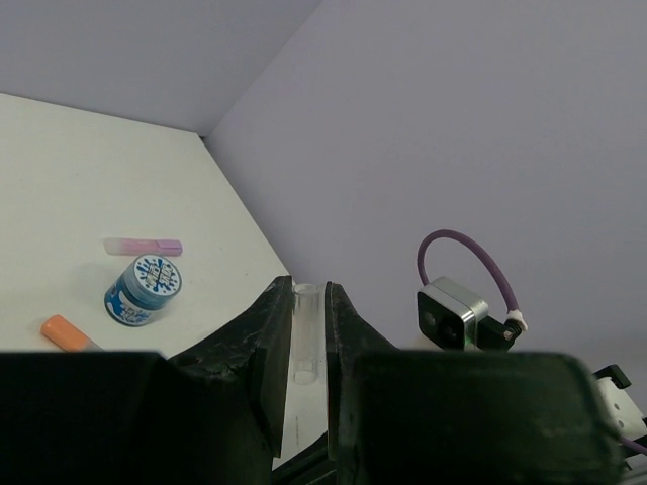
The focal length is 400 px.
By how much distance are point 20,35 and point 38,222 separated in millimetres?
249

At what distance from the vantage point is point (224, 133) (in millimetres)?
911

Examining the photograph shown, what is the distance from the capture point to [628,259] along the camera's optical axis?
0.608 meters

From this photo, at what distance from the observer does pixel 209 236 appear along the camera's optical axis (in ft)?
2.318

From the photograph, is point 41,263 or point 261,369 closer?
point 261,369

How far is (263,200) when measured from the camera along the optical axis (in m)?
0.885

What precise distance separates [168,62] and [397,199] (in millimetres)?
475

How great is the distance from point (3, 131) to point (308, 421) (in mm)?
588

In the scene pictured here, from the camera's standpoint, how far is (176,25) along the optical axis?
628 mm

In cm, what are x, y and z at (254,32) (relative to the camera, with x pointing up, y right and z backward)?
(40.0, -13.0, -73.9)

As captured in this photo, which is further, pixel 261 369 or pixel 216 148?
pixel 216 148

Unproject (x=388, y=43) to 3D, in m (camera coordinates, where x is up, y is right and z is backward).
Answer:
(0.374, 0.120, -0.729)

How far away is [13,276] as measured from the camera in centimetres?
41.8

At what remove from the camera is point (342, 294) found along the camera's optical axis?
127mm

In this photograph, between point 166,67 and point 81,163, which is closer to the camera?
point 81,163

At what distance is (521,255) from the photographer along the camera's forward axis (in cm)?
67.4

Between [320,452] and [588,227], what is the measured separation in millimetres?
604

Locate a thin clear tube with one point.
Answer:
[305,334]
